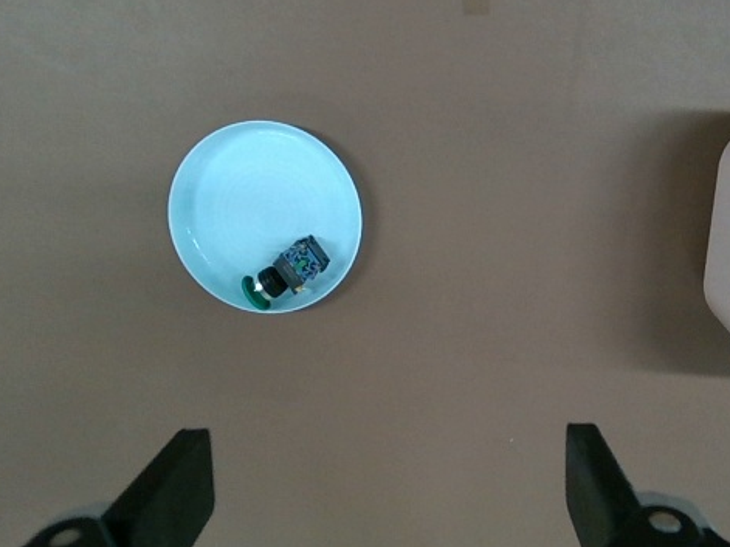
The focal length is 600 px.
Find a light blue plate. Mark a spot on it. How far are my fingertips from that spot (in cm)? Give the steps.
Where the fingertips would meet: at (393, 438), depth ≈ 16.4 cm
Light blue plate: at (259, 188), depth ≈ 57.3 cm
Forward = object depth - fingertip depth = 57.3 - 16.4 = 40.9 cm
Right of the fingertips ≈ -15.4 cm
Down from the fingertips ≈ -8.4 cm
Distance = √(forward² + right² + down²) = √(40.9² + (-15.4)² + (-8.4)²) = 44.5 cm
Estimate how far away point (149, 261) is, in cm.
59.6
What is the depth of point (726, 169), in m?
0.51
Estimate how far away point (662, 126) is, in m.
0.55
